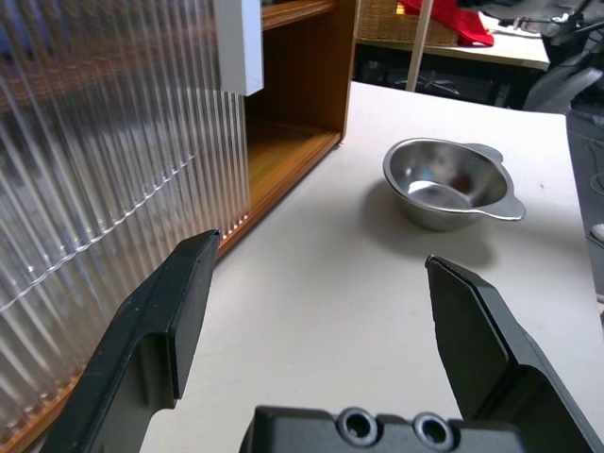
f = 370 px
Seen from the camera, the metal dish lies at a depth of 14.7 inches.
The metal dish measures 4.1 inches across.
